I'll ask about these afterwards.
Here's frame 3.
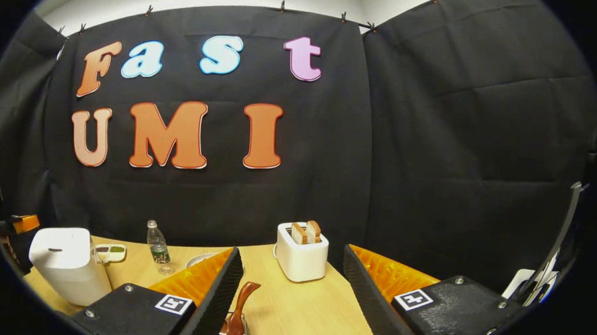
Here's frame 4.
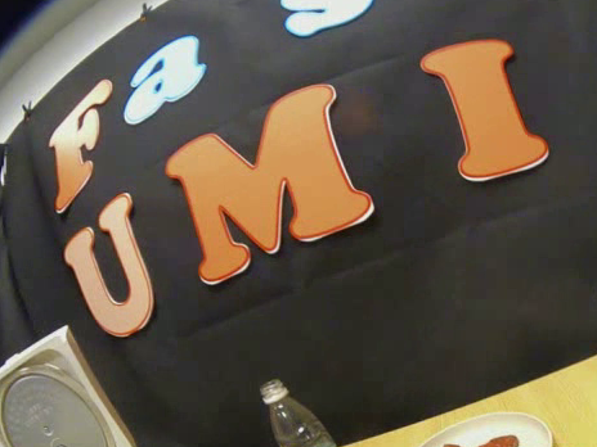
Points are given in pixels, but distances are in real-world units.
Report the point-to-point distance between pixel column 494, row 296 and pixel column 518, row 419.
Roughly 26.0 cm.
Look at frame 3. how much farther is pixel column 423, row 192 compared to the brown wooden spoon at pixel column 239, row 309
Roughly 42.0 cm.
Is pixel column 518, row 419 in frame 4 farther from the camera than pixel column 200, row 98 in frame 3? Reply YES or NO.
NO.
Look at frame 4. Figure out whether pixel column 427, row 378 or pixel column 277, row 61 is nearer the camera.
Pixel column 427, row 378.
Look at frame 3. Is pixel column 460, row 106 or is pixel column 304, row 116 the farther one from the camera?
Pixel column 304, row 116.
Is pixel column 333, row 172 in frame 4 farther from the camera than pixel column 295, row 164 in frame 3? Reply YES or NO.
NO.
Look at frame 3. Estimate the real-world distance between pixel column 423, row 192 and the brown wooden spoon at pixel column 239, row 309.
Roughly 75.2 cm.
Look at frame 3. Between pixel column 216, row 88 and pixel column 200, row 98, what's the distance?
Roughly 8.8 cm.
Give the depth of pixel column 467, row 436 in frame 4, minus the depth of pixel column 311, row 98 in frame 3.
-47.7 cm.
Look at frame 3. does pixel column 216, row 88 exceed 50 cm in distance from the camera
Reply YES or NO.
YES.
